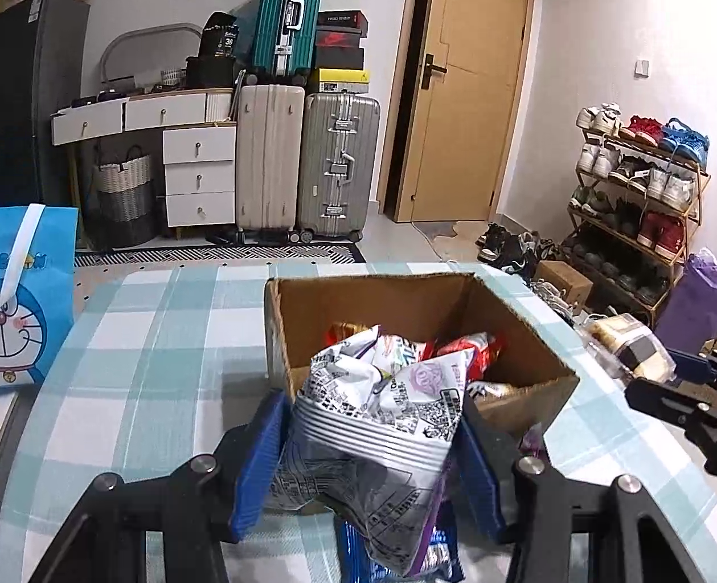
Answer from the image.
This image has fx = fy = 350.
The depth of the black-and-white printed snack bag located at (x=379, y=422) is 9.3 centimeters.
The estimated depth of the open cardboard box located at (x=418, y=302) from the camera is 43.6 centimeters.
A string stretched from the open cardboard box located at (x=418, y=302) to point (x=412, y=480) would measure 35.8 centimeters.
